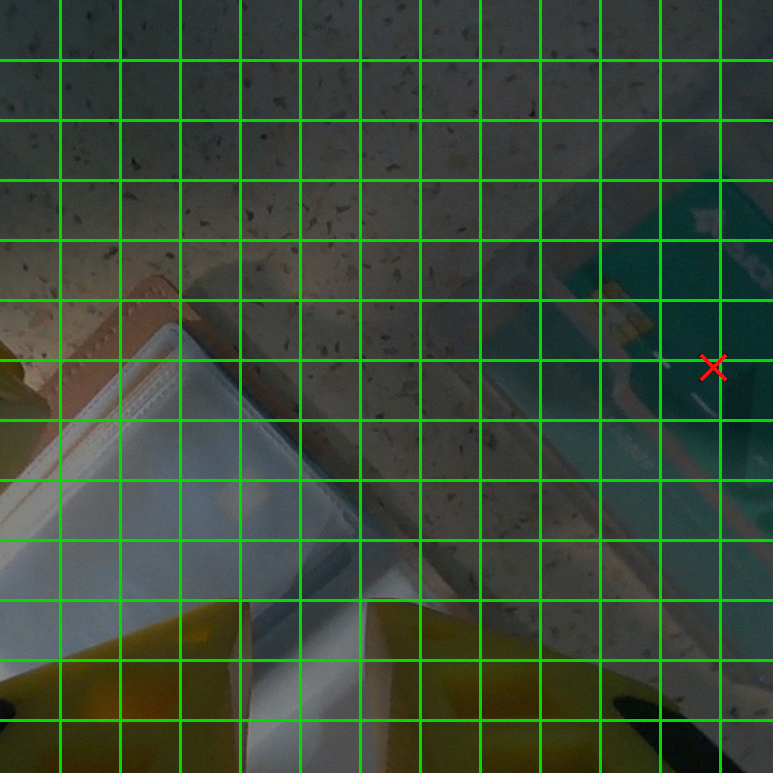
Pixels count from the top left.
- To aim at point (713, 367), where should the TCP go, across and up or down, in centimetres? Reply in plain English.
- Needs 6.8 centimetres right and 2.7 centimetres up to point at point (713, 367).
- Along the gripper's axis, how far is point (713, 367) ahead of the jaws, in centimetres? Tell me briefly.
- Roughly 3.2 centimetres ahead of the tips.
